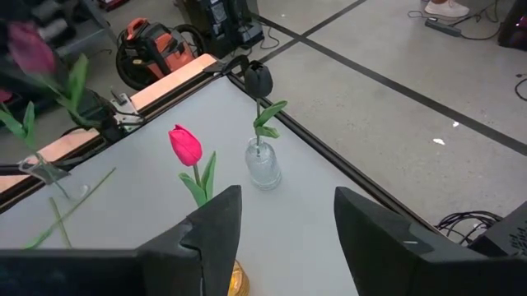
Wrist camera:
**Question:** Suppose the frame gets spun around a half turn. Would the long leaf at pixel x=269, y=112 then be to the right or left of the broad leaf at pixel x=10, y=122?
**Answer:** left

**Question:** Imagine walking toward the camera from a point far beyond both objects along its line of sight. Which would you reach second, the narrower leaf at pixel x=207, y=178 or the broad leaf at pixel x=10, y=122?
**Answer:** the narrower leaf

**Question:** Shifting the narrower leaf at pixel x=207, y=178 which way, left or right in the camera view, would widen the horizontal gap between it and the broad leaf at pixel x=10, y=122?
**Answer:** right

